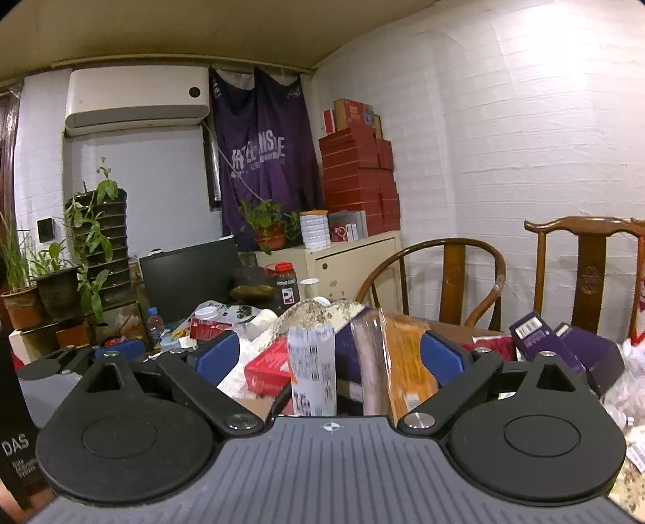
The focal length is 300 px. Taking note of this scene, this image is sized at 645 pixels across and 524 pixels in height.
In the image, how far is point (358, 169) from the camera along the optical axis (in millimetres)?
1427

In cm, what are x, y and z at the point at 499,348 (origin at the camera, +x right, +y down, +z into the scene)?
(28.5, 15.2, 44.5)

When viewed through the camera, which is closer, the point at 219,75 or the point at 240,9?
the point at 240,9

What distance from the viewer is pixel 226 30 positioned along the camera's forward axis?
1.200 meters

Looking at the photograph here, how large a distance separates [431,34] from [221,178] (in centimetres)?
144.9

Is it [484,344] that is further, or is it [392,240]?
[392,240]

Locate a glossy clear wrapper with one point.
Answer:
[393, 363]

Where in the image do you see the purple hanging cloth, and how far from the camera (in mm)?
[266,161], 1707 mm

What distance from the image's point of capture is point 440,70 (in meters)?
1.269

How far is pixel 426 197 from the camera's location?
1546 mm

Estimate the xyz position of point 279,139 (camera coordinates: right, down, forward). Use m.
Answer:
(-0.326, -0.738, 1.730)

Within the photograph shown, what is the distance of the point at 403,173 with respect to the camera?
5.306ft

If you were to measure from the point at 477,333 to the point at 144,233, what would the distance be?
5.164 ft

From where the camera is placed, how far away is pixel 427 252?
156.2 centimetres

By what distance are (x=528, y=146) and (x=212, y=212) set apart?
169.7 centimetres

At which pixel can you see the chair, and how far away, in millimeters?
(452, 274), 1375 millimeters

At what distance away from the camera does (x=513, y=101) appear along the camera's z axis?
1.036 metres

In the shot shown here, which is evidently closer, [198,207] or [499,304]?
[499,304]

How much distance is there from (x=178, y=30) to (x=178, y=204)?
0.985 metres

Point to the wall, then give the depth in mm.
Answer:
(524,141), 1057 mm

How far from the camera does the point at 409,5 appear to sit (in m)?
1.180
